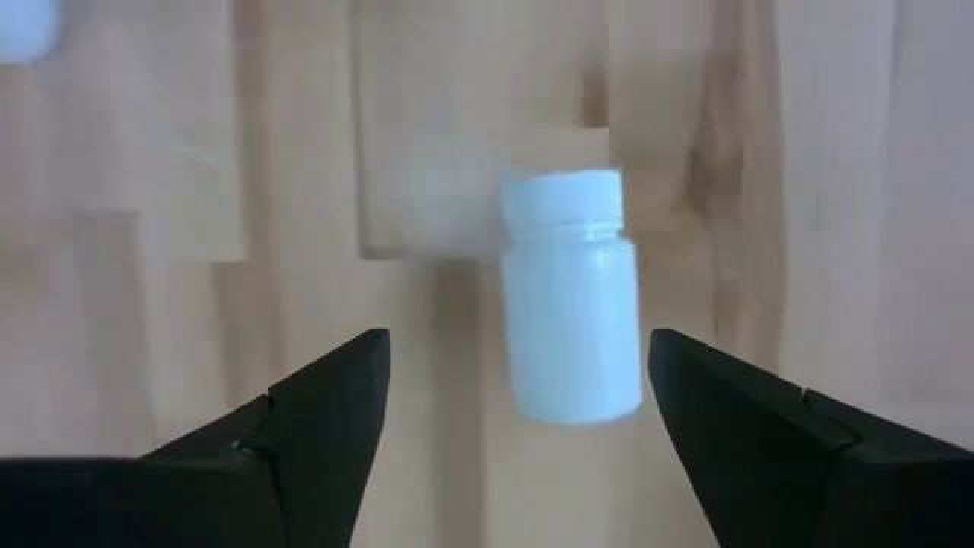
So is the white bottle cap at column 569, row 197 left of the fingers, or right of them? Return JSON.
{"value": "right"}
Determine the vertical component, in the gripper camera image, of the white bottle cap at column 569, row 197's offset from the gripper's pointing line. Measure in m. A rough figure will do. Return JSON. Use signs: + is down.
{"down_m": -0.03}
